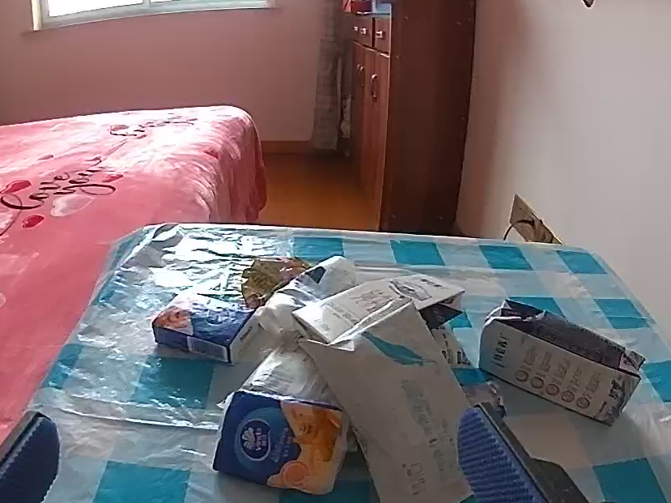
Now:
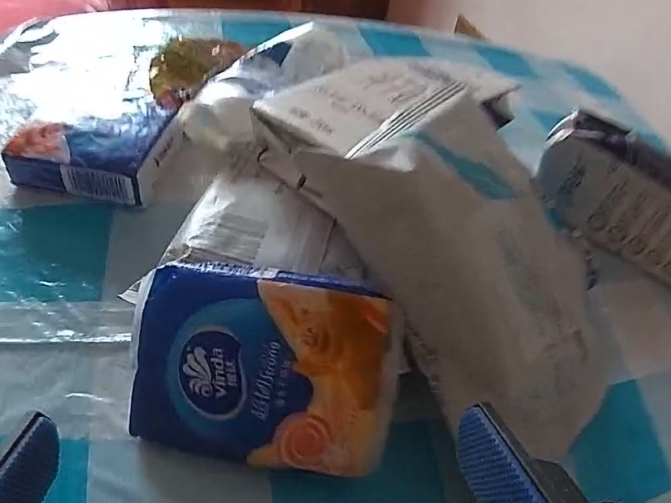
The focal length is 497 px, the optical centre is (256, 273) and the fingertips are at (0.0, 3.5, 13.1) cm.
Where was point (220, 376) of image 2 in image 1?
[258, 441]
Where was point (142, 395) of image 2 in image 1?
[220, 450]
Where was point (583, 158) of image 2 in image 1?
[504, 334]
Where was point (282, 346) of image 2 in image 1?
[289, 429]
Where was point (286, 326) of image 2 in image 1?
[291, 421]
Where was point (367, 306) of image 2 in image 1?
[330, 414]
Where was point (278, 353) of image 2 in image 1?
[286, 433]
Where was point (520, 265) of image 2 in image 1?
[418, 399]
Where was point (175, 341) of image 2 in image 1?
[239, 424]
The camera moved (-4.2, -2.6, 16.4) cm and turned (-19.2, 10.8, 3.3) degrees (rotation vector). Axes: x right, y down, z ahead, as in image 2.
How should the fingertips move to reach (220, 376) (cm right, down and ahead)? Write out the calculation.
In image 1: (258, 441)
Lens distortion: too large to triangulate
Depth by eye: about 13.8 cm
Right of the camera = (x - centre x) * depth / focal length = (220 - 256) * 13.8 / 497 = -1.0 cm
Down from the camera = (y - centre y) * depth / focal length = (376 - 273) * 13.8 / 497 = 2.9 cm
Offset = (right, down, depth) - fingertips = (-1.0, 2.9, 13.8) - (0.0, 3.5, 13.1) = (-1.0, -0.6, 0.7) cm
Would the fingertips close on that exact spot? maybe
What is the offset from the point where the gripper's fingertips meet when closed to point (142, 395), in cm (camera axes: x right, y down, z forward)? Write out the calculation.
In image 1: (220, 450)
Lens distortion: too large to triangulate
Depth by eye: about 14.1 cm
Right of the camera: about -3.4 cm
Down from the camera: about 3.6 cm
Offset = (right, down, depth) - fingertips = (-3.4, 3.6, 14.1) - (0.0, 3.5, 13.1) = (-3.4, 0.1, 1.0) cm
Would the fingertips close on that exact spot? maybe
